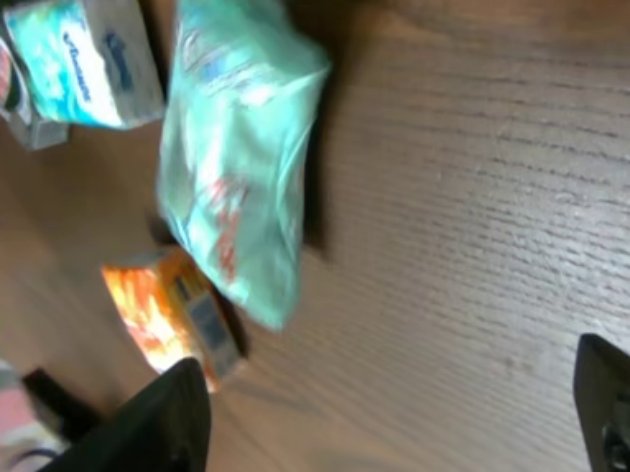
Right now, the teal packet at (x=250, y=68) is four inches from the gripper tips.
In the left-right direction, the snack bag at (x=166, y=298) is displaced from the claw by four inches left.
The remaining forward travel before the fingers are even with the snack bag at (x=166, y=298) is five inches.
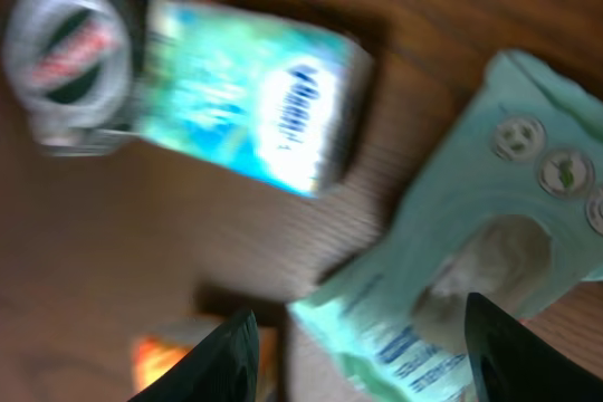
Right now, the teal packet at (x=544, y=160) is three inches from the gripper tips.
